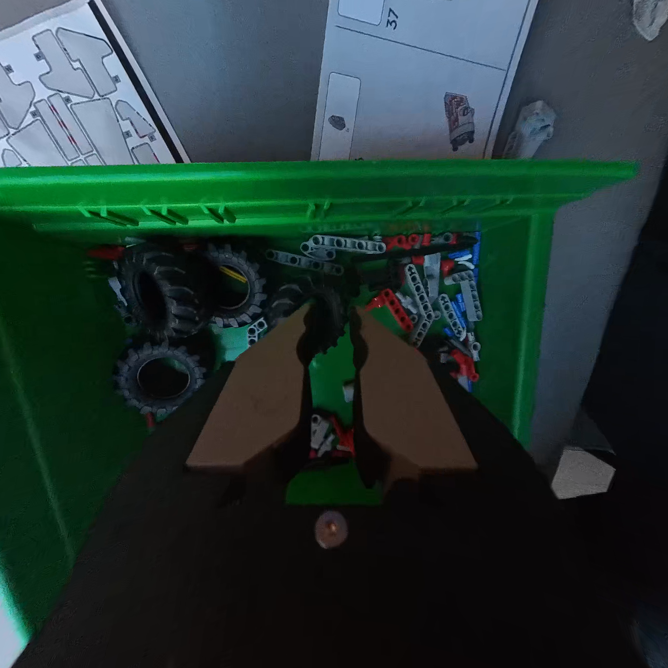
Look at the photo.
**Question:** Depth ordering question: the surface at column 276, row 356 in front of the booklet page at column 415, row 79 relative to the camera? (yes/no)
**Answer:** yes

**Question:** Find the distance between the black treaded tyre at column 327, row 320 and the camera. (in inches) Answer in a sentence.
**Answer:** The black treaded tyre at column 327, row 320 sits 5.8 inches from the camera.

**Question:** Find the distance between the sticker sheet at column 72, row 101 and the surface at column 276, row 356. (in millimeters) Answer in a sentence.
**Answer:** The vector from the sticker sheet at column 72, row 101 to the surface at column 276, row 356 has a length of 209 millimeters.

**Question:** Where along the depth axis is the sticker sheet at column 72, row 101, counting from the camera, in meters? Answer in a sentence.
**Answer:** The z-distance from the camera to the sticker sheet at column 72, row 101 is 0.165 meters.

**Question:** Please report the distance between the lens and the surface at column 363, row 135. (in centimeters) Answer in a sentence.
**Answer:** From where the picture was taken, the surface at column 363, row 135 is about 19.0 centimeters away.

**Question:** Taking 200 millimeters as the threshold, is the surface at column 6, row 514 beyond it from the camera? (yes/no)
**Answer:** no

